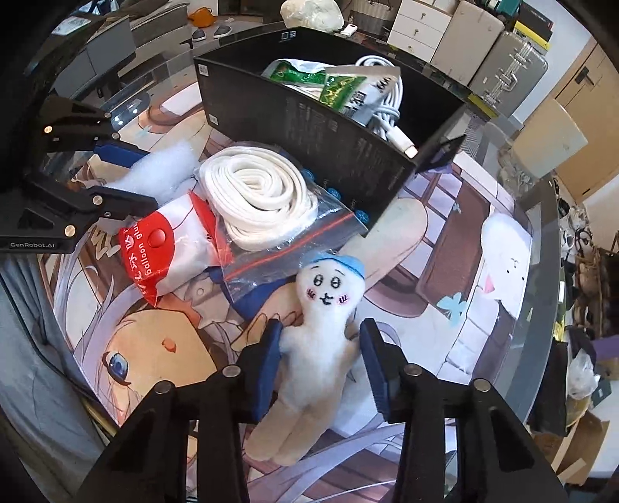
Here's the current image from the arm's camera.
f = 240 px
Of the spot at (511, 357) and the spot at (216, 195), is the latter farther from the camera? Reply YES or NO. NO.
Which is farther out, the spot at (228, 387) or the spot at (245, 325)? The spot at (245, 325).
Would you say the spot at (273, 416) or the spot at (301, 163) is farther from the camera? The spot at (301, 163).
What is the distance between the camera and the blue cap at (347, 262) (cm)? About 12.3 cm.
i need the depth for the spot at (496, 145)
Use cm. About 94.8 cm.
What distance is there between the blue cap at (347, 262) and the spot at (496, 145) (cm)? About 146.9 cm.
